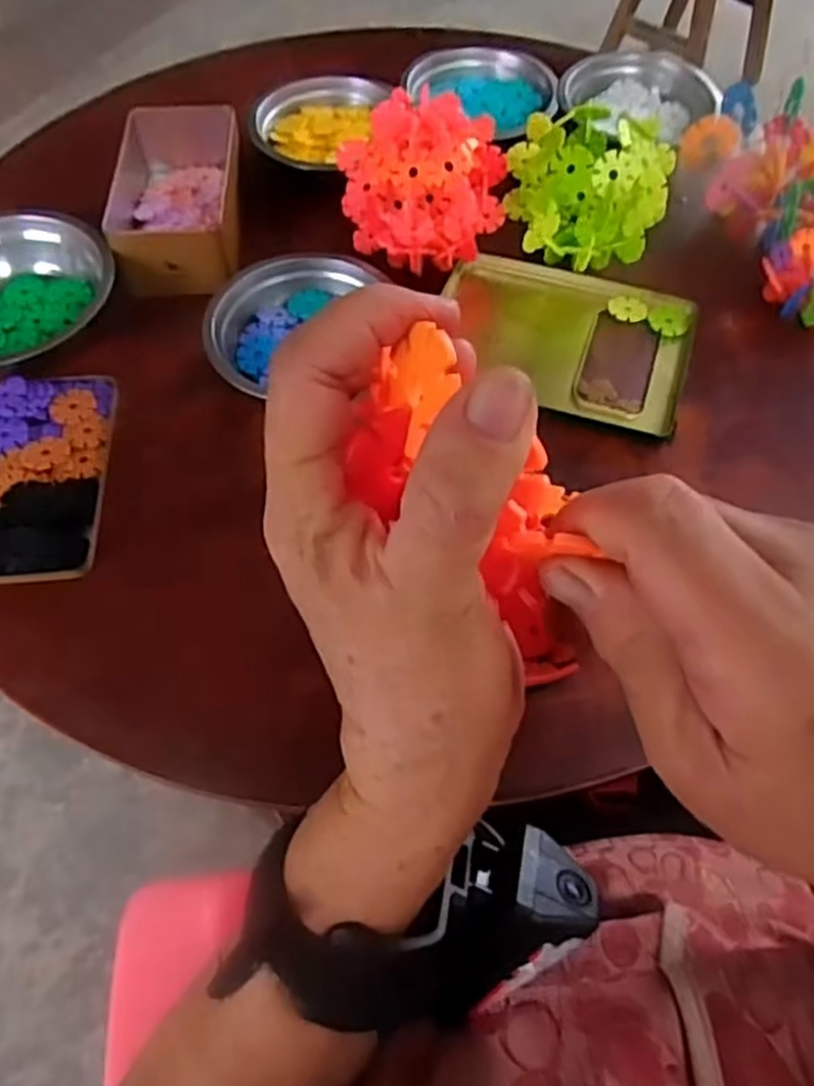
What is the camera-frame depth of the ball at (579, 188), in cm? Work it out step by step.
Edges: (504, 198), (669, 198)
Real span across the line of sight ≈ 12.9 cm
Span in the image = 669 − 504 = 165 px
Focal length ≈ 760 px
Distance from the camera = focal length × real span ÷ span in the image = 760 × 12.9 ÷ 165 = 59.4 cm
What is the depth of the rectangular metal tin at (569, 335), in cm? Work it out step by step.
Edges: (442, 295), (689, 358)
Real span across the line of sight ≈ 20.0 cm
Span in the image = √((689 − 442)² + (358 − 295)²) = 255 px
Distance from the camera = focal length × real span ÷ span in the image = 760 × 20.0 ÷ 255 = 59.6 cm
